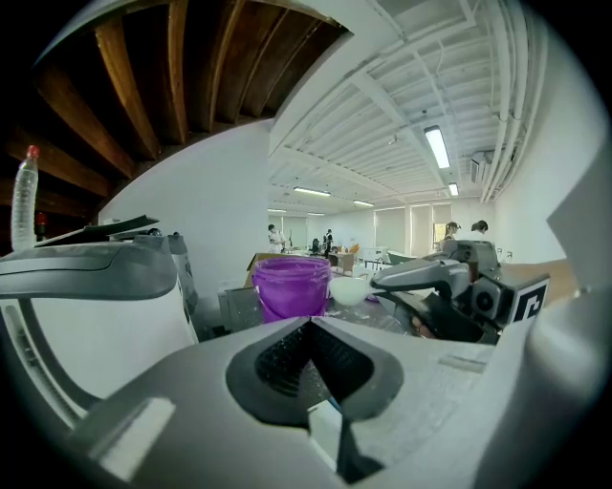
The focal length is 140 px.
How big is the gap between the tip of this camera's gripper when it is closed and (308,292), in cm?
14.0

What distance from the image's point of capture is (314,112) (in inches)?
46.34

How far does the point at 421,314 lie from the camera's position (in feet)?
0.364

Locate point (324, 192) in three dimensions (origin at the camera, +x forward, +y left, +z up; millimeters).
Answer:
(3782, -462, 1481)

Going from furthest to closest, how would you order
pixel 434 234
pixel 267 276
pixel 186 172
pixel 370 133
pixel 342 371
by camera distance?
pixel 434 234 > pixel 370 133 > pixel 186 172 > pixel 267 276 > pixel 342 371

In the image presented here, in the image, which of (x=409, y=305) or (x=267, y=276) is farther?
(x=267, y=276)

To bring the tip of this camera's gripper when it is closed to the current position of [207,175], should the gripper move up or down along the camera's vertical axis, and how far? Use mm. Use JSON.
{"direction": "up", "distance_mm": 714}

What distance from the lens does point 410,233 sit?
4450 mm

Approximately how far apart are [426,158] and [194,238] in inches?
128.61

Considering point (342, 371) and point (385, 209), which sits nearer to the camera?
point (342, 371)

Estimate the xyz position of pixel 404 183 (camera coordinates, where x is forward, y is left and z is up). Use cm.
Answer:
(339.9, -267.0, 174.9)

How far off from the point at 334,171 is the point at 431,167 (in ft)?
6.261

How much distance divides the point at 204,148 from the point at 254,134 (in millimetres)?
577

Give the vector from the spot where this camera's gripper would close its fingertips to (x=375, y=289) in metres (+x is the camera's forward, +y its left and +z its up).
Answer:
(0.036, -0.066, 0.006)

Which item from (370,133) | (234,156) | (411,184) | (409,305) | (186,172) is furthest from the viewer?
(411,184)

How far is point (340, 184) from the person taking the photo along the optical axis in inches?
147.29

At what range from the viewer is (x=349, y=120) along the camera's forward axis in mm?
1488

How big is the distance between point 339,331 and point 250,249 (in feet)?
4.974

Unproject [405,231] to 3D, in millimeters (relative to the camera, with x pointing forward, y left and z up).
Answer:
(4531, -3466, 535)

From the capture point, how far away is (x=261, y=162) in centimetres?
143.0

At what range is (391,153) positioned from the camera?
2.101 m

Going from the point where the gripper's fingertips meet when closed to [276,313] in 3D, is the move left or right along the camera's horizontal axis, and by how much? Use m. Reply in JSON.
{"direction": "left", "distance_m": 0.065}

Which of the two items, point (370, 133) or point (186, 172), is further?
point (370, 133)

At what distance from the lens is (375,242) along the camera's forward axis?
500.7cm

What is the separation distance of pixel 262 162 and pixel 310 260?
5.002 feet

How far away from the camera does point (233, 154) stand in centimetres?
121.4

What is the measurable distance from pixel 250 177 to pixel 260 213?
1.320 feet
